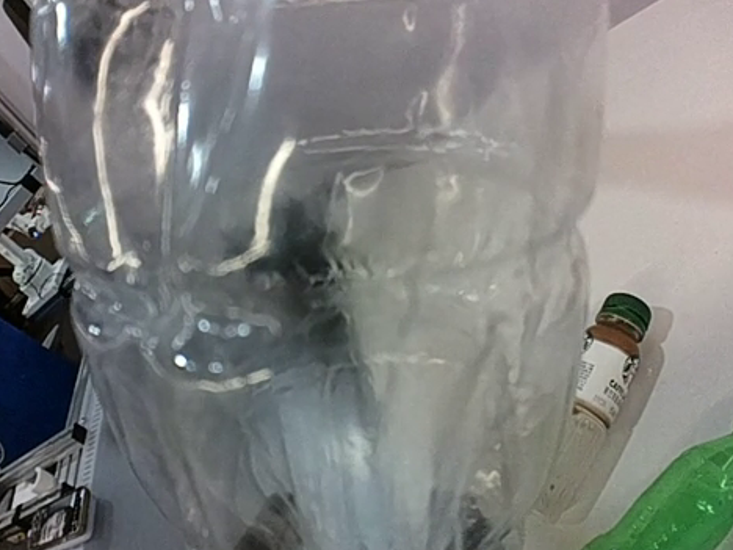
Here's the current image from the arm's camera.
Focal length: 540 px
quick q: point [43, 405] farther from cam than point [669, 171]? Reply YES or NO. YES
